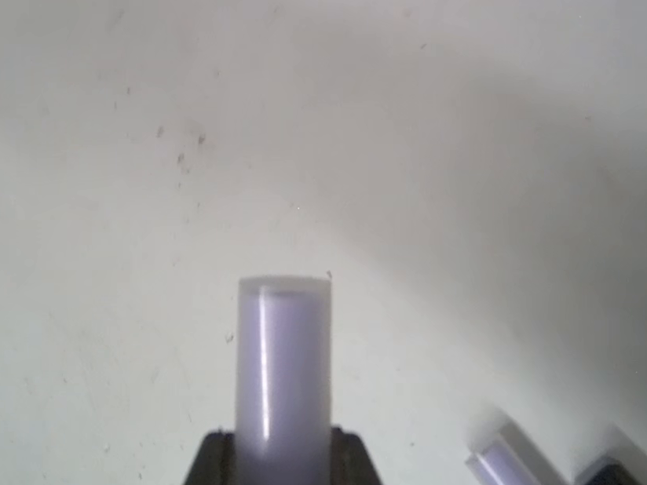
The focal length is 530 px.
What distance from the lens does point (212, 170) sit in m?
0.27

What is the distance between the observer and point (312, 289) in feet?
0.31

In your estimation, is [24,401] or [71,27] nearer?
[24,401]

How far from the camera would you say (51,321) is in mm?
278

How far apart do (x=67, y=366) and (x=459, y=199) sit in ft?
0.68

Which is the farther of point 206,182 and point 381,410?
point 206,182

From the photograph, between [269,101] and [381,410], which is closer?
[381,410]

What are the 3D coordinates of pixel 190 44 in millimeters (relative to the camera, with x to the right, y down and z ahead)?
(-78, -108, 291)

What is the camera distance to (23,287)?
0.942 ft

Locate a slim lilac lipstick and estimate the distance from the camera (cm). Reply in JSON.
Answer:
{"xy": [281, 361], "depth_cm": 8.9}

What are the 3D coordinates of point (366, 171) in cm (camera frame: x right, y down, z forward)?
(2.0, -3.2, 25.1)

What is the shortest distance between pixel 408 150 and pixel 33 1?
281 mm

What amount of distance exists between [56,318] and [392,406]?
17.8 cm

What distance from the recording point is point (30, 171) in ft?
0.99

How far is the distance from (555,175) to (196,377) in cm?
17.9

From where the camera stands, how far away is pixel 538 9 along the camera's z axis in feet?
0.80

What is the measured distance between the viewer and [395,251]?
0.24m

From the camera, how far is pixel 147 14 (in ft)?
1.00
